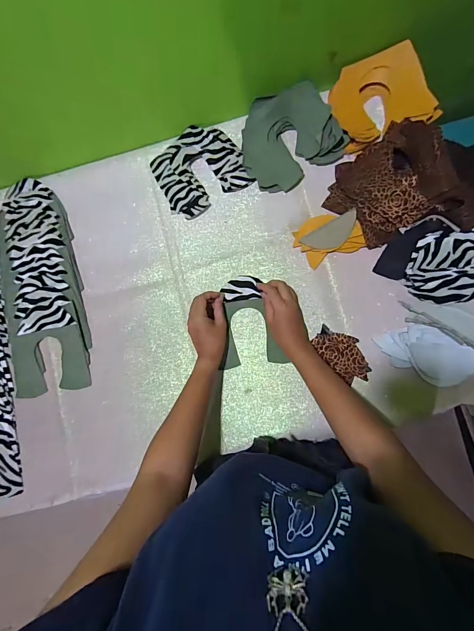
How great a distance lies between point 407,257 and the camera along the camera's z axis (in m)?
0.511

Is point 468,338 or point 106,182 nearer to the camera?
point 468,338

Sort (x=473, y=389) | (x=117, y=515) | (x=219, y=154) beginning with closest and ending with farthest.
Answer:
(x=117, y=515), (x=473, y=389), (x=219, y=154)

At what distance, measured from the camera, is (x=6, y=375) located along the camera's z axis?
0.570 metres

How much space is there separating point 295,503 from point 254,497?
41 millimetres

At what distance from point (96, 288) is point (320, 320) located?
413 millimetres

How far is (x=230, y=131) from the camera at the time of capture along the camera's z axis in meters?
0.600

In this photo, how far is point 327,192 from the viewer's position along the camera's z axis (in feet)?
1.837

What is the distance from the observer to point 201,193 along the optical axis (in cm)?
57.7

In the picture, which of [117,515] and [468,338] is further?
[468,338]

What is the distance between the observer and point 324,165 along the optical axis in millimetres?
565

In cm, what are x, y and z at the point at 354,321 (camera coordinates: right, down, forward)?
(20.1, 1.0, 53.0)

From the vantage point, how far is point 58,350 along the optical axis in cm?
56.9

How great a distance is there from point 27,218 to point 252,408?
1.860 feet

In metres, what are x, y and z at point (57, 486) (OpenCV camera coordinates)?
(-0.309, 0.293, 0.531)

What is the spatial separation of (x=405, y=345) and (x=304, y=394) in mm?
179

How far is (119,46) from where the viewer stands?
50.7 centimetres

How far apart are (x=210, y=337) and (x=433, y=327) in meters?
0.355

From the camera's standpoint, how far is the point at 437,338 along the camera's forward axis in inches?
19.11

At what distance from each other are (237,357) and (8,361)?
0.428m

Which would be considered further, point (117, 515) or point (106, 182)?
point (106, 182)

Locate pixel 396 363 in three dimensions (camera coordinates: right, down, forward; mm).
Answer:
(255, 77, 493)

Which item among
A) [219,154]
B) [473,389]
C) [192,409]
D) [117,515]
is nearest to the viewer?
[117,515]
